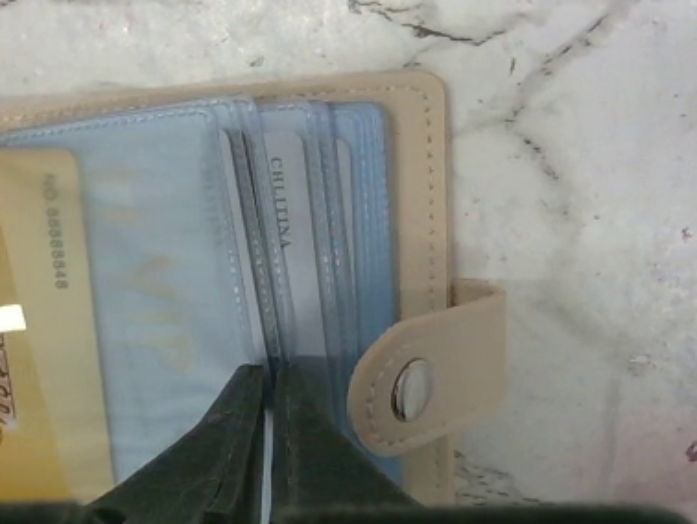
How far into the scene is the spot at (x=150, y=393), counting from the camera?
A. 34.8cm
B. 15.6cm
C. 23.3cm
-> B
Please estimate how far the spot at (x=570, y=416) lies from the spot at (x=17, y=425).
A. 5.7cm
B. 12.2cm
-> B
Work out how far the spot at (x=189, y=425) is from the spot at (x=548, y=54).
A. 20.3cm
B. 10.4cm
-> B
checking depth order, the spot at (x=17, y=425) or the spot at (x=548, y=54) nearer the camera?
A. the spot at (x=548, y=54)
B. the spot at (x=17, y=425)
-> A
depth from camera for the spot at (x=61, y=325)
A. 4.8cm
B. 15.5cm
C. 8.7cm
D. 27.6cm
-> B
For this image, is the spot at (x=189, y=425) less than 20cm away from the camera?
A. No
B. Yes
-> B
